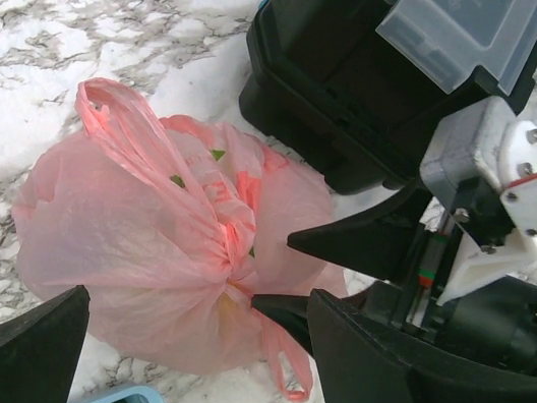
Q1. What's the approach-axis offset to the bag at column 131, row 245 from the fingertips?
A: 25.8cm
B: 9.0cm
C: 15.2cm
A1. B

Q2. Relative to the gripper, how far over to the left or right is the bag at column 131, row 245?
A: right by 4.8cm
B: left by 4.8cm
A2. B

